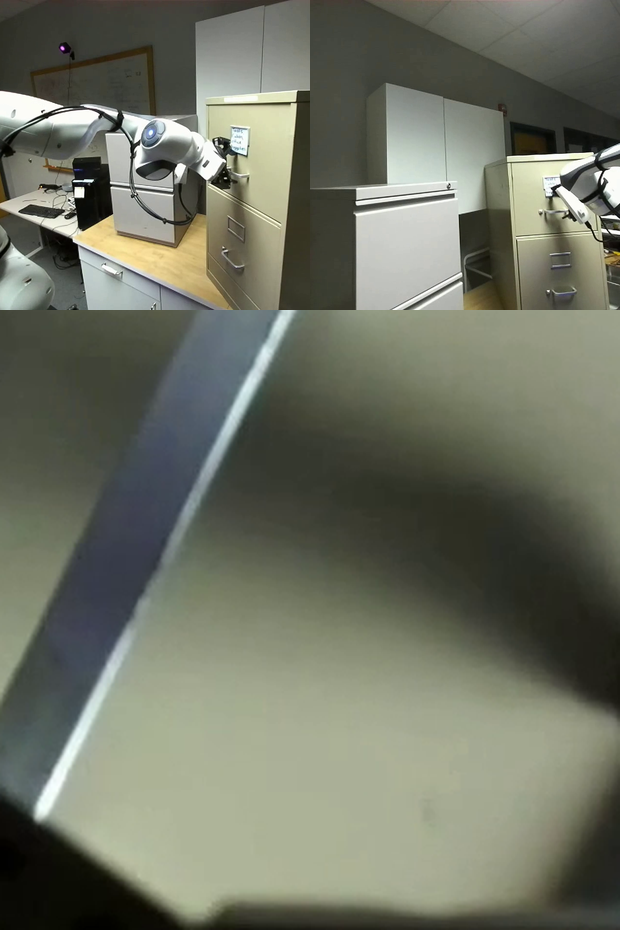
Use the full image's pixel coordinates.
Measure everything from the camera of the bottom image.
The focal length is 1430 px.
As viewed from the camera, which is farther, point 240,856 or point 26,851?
point 240,856

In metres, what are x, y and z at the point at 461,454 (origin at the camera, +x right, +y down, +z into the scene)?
(0.018, -0.020, 0.181)

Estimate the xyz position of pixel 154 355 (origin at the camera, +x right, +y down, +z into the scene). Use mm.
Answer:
(-20, -34, 184)

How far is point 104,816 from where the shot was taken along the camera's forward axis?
0.187 metres

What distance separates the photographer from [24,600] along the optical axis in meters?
0.187

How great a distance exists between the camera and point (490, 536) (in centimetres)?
18.1

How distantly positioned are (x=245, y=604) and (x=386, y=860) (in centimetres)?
3.5

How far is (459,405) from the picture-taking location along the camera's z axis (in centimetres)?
18.1

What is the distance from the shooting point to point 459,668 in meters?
0.181

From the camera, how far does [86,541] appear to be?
5.82 inches

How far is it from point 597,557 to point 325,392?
0.037m

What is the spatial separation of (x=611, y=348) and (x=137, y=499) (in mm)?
64

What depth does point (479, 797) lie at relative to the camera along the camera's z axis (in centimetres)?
18.2

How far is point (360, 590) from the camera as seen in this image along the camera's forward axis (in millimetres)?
182

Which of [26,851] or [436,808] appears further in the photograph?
[436,808]

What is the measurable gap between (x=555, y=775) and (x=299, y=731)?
1.15 inches
